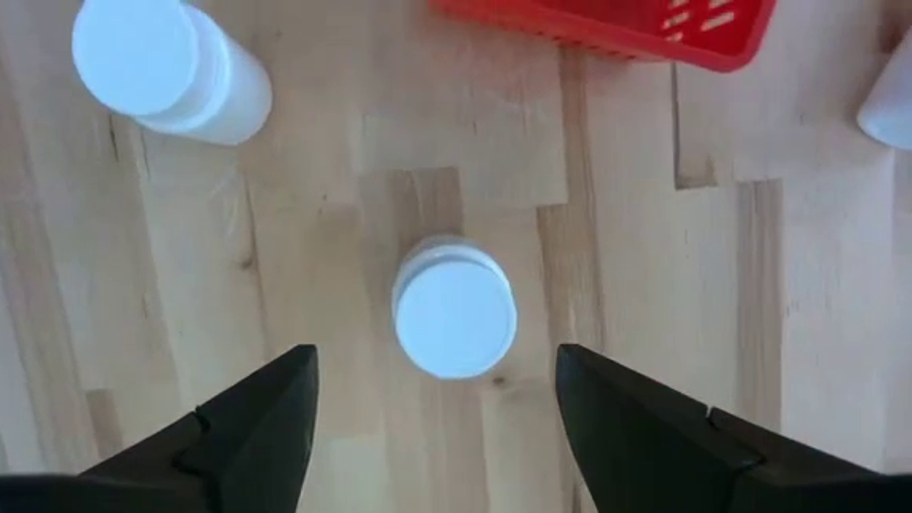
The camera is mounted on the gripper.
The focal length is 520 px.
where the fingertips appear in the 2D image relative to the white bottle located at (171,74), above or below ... Below.
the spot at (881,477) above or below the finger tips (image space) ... Below.
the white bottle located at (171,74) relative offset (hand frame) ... Left 7.4 cm, then up 6.0 cm, then forward 5.8 cm.
